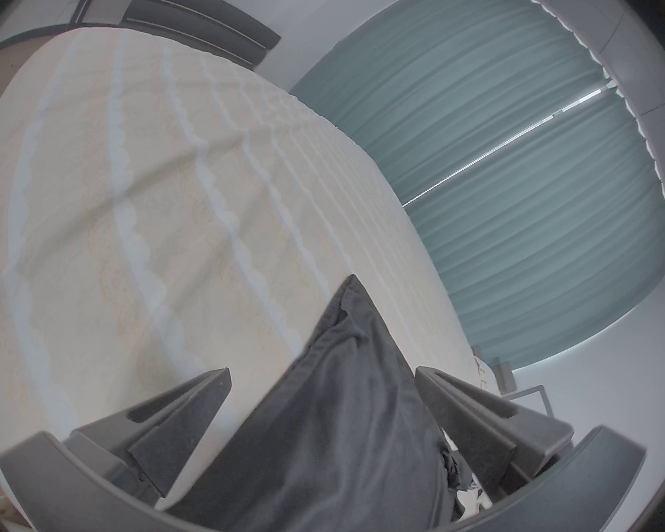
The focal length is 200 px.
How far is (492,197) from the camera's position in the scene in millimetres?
1163

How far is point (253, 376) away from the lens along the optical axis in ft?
0.38

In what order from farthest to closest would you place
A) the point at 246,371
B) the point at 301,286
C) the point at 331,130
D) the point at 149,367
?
the point at 331,130 > the point at 301,286 > the point at 246,371 > the point at 149,367

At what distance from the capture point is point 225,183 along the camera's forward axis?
167 millimetres

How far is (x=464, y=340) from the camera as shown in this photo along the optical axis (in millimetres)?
986

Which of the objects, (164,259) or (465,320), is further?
(465,320)

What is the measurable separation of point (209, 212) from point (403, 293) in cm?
39.5

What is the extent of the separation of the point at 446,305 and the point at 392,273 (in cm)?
69.1

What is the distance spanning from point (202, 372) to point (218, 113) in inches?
11.37

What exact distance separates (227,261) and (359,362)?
0.16 meters

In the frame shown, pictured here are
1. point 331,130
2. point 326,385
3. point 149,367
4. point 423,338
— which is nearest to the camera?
point 149,367

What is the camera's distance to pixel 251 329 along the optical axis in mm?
131

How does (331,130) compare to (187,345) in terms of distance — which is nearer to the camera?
(187,345)

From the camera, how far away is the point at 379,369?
0.720ft

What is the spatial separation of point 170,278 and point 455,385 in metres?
0.16

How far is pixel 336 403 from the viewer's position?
0.478 feet

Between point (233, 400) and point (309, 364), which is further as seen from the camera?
point (309, 364)

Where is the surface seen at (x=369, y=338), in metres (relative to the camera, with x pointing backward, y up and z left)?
(-0.226, -0.084, -0.044)

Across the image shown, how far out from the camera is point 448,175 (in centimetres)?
127.2

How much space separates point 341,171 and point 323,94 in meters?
1.74

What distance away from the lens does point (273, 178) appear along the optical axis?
0.23 m

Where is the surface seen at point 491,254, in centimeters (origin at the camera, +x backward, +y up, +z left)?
(-124.5, 9.3, -115.6)

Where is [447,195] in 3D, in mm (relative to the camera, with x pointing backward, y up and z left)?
(-1317, 515, -834)
